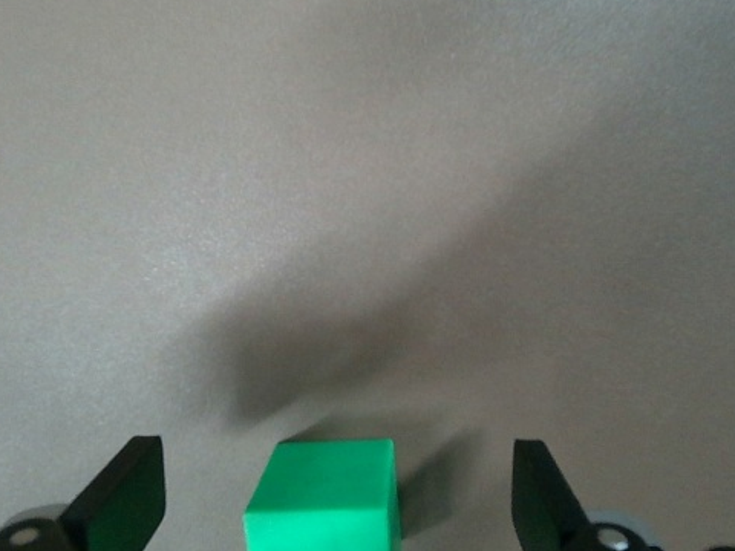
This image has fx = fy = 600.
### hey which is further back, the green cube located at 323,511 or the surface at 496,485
I'd go with the surface at 496,485.

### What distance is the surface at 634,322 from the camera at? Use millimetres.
Its depth is about 168 millimetres.

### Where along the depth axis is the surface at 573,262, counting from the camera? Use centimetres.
Approximately 16.7 centimetres.

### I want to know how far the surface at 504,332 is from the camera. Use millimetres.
It's roughly 172 millimetres from the lens.

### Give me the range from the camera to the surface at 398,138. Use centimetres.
I'd estimate 16.4 centimetres.

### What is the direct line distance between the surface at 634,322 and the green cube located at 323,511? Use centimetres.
About 10.0 centimetres apart.

